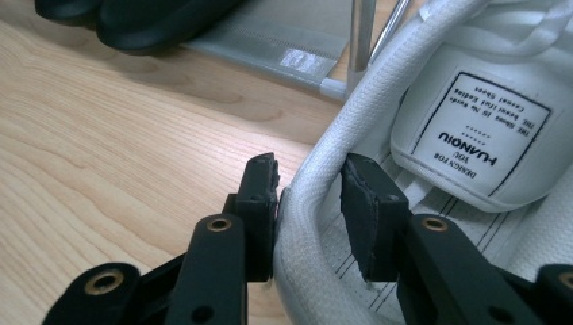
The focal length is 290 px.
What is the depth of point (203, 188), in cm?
19.0
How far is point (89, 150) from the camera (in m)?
0.221
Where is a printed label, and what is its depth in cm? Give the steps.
Position in the image: (485, 122)
Opposite edges: (453, 178), (505, 88)
Apparent size = √((505 - 453)² + (178 - 88)²) = 104 px
Physical size ≈ 3.7 cm
Distance from the camera = focal length × physical size / apparent size = 290 × 3.7 / 104 = 10.3 cm
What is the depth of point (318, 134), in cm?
18.7
